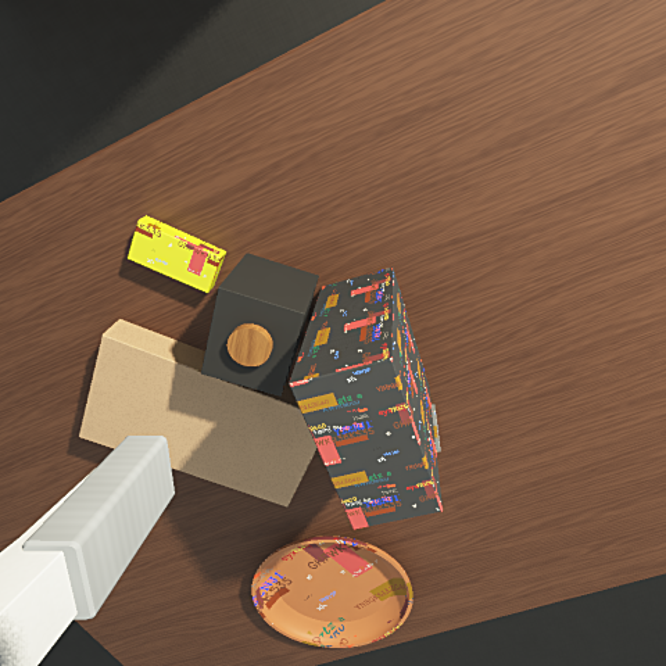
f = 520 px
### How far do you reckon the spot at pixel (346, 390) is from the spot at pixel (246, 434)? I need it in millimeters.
203 millimetres

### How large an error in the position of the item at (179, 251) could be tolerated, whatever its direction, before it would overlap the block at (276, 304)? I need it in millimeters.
16 millimetres

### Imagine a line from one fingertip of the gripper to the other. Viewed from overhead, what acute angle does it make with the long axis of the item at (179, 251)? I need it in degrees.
26 degrees

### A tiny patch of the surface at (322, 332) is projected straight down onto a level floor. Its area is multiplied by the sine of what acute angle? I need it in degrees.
0 degrees

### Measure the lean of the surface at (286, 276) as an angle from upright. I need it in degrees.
0 degrees

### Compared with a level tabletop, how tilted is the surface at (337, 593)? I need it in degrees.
0 degrees

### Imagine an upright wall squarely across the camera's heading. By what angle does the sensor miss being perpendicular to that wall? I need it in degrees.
27 degrees

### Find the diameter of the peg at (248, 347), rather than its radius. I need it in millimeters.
30 millimetres

